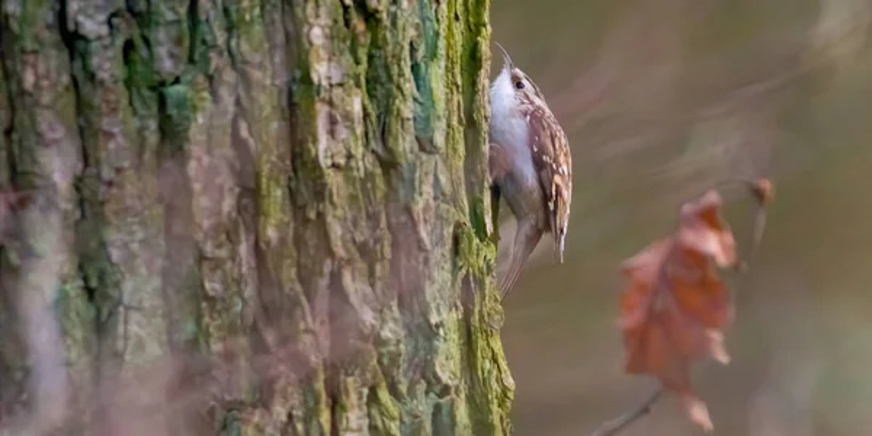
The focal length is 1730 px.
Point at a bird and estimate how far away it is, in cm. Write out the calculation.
Pixel: (526, 166)
Edges: (494, 41), (506, 294)
Span in the image = sqrt((506 - 494)^2 + (294 - 41)^2) = 253 px
Physical span ≈ 12.0 cm
Depth = focal length * physical span / span in the image = 1730 * 12.0 / 253 = 82.1 cm
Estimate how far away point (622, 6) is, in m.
1.02
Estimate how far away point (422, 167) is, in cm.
59.0
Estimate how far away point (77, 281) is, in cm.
54.0
